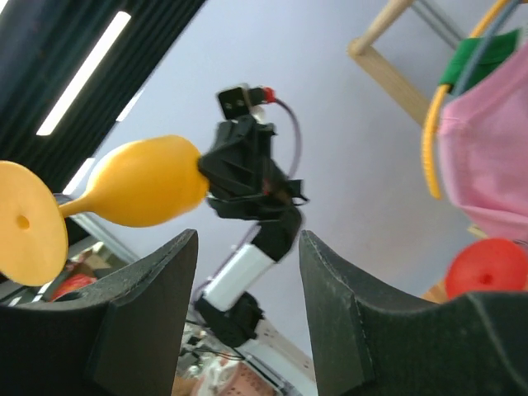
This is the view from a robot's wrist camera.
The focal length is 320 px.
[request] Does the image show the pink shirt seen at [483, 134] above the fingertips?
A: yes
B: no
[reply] A
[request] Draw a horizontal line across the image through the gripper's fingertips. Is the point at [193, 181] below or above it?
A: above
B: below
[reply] A
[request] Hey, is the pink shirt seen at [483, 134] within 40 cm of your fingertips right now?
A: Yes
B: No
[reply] A
